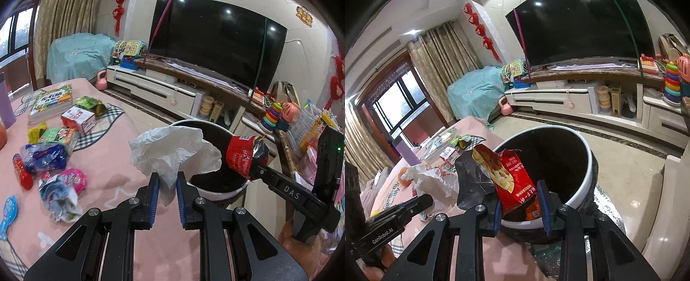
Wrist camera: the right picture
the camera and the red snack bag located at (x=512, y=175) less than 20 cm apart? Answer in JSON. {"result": true}
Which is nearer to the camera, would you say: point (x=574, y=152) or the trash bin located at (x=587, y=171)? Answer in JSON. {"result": "trash bin located at (x=587, y=171)"}
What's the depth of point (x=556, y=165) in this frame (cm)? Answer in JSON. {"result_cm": 30.7}
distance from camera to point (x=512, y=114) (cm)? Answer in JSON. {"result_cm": 177.6}
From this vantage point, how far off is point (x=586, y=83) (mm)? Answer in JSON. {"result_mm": 852}
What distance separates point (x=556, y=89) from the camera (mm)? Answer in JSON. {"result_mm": 1008}
